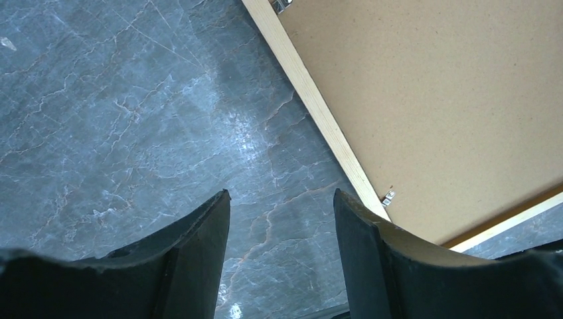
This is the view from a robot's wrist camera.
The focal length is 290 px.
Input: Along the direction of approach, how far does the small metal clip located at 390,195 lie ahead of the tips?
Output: Approx. 7.8 cm.
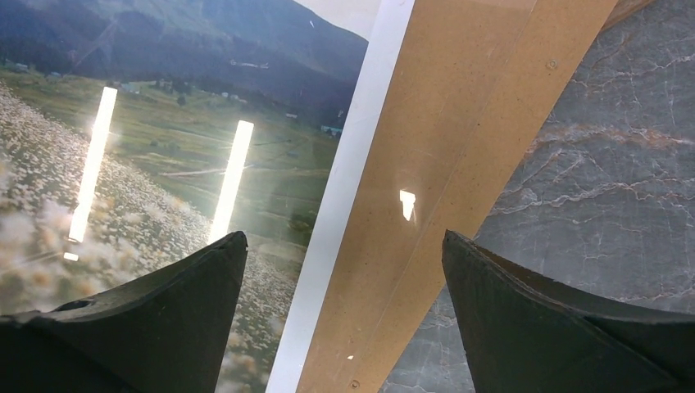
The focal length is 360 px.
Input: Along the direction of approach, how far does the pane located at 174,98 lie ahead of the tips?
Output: Approx. 7.7 cm.
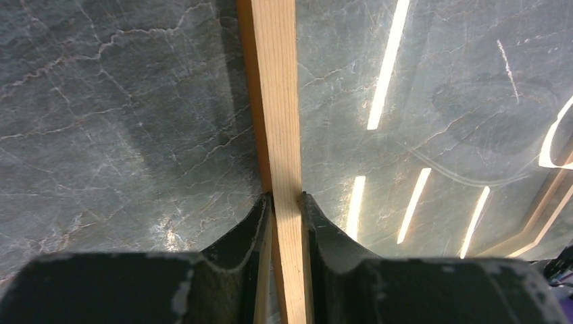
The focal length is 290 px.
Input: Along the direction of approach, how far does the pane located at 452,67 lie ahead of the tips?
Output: Approx. 6.8 cm.
